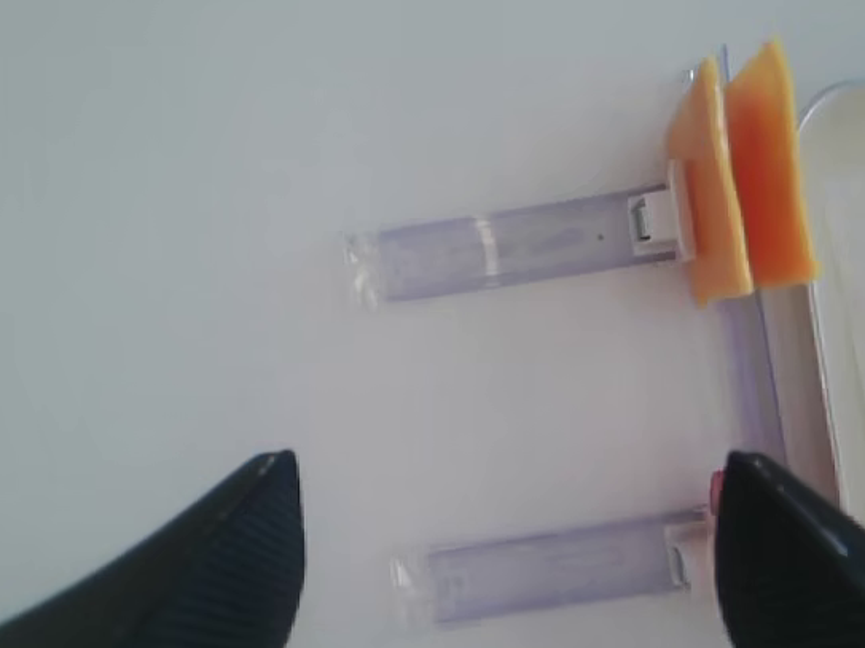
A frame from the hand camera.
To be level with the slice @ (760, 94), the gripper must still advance 18.2cm.
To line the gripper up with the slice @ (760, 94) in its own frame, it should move 9.1cm right and 3.7cm up.
